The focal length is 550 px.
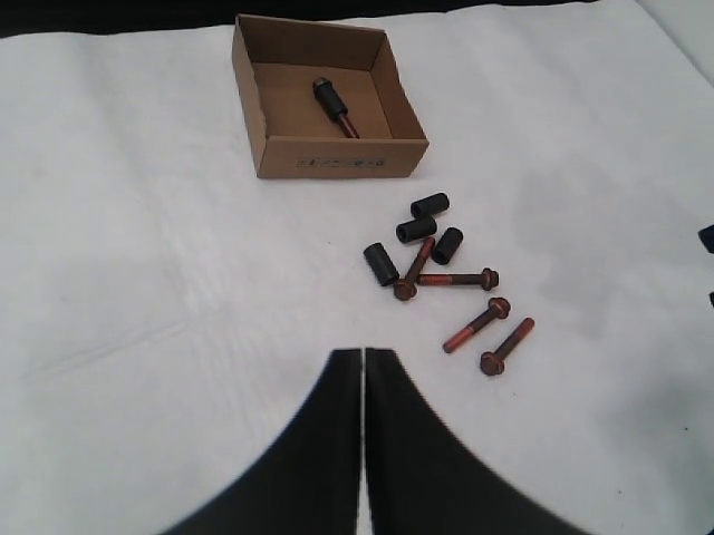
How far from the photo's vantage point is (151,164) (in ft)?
1.46

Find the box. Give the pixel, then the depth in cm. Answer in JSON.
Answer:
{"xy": [335, 157], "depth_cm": 46.4}

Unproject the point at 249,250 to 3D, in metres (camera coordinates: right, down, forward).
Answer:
(-0.085, 0.005, 0.431)

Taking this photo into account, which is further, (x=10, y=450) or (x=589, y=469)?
(x=589, y=469)

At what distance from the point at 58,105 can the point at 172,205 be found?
127 mm

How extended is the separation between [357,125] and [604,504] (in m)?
0.38

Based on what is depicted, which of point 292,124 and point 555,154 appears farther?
point 555,154

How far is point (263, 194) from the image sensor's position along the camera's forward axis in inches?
18.19

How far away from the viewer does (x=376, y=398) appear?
94mm

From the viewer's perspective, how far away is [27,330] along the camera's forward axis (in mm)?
354

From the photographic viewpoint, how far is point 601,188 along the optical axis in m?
0.60

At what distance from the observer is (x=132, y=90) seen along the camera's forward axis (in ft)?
1.56

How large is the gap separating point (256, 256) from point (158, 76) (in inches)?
7.75

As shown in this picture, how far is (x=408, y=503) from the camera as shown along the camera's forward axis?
64mm

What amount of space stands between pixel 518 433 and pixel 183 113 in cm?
38.0

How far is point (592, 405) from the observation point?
454 mm

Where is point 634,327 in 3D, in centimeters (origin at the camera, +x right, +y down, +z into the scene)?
(25.4, 7.7, 51.0)

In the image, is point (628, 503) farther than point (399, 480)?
Yes
